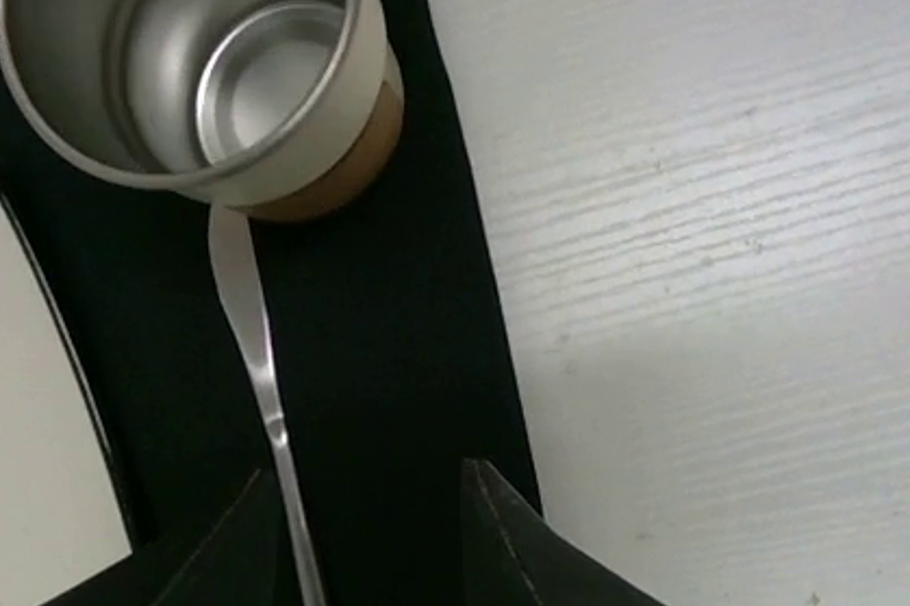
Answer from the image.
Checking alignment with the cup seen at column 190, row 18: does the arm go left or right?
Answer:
Left
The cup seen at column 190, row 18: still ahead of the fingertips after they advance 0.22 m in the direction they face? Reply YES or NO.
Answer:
NO
